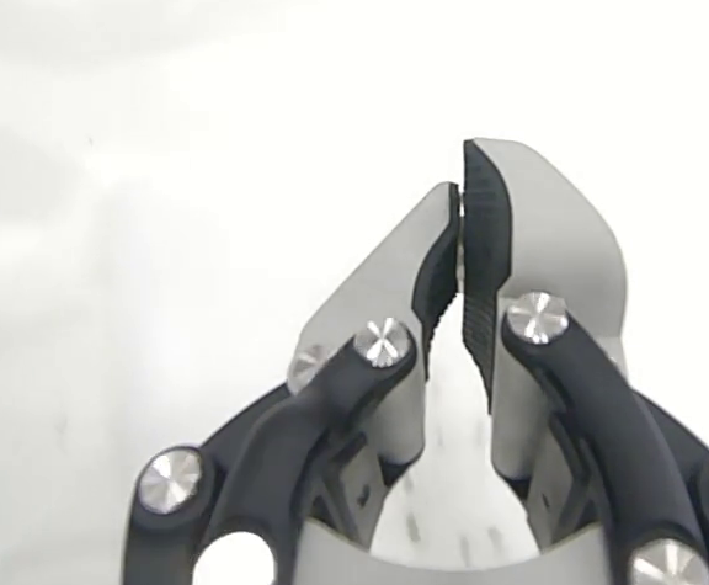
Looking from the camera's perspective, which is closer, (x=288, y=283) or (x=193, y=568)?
(x=193, y=568)

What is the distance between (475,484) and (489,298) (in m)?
0.10

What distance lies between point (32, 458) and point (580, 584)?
7.08 inches

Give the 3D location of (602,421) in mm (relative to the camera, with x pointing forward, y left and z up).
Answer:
(70, -30, -15)

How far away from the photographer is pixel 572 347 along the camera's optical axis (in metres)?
0.08

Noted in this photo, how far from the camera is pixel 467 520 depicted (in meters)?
0.18

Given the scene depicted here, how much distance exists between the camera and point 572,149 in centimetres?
24.0

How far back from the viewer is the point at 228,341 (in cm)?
20.8

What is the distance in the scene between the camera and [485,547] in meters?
0.18

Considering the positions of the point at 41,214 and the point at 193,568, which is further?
the point at 41,214

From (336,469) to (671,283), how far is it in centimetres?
18.4

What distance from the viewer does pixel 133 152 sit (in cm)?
23.9

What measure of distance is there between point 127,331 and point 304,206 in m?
0.07

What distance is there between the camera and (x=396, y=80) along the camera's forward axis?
0.25 metres

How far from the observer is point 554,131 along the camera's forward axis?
0.800ft

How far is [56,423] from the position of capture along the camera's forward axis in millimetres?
199

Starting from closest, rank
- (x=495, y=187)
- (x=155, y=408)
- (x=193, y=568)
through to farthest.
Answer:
(x=193, y=568) < (x=495, y=187) < (x=155, y=408)

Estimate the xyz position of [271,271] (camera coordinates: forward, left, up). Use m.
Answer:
(0.218, 0.028, 0.009)

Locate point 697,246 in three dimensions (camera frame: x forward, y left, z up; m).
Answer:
(0.221, -0.138, 0.017)

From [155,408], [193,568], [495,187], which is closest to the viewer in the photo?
[193,568]

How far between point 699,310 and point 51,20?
0.31 m
